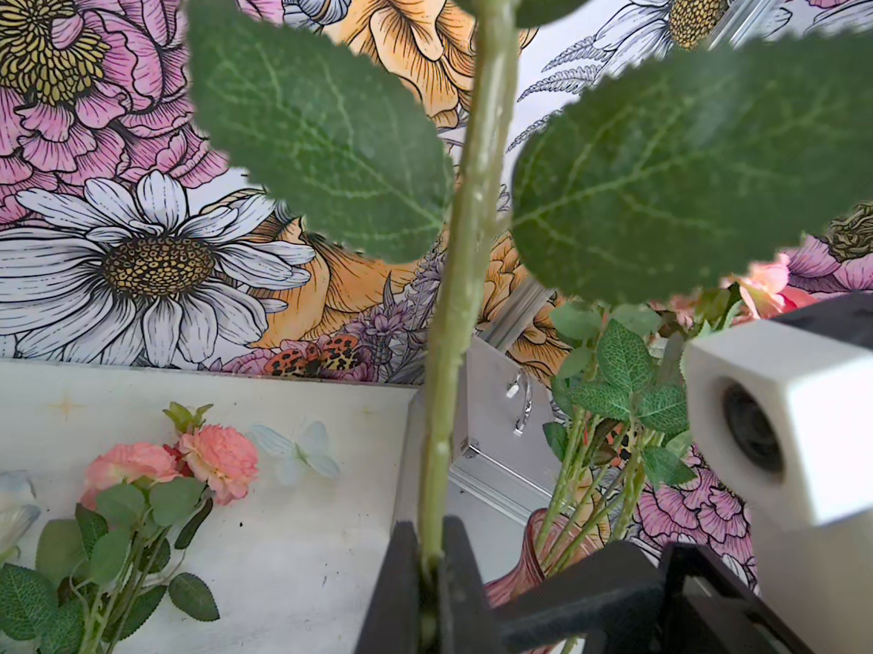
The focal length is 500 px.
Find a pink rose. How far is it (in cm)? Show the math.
Position in the image: (219, 451)
Edges: (199, 430), (248, 490)
Apparent size = √((248 − 199)² + (490 − 430)²) = 77 px
True size ≈ 6.9 cm
Distance from the camera = focal length × true size / apparent size = 500 × 6.9 / 77 = 44.8 cm
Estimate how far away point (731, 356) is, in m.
0.116
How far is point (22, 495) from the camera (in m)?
0.373
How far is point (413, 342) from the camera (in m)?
0.835
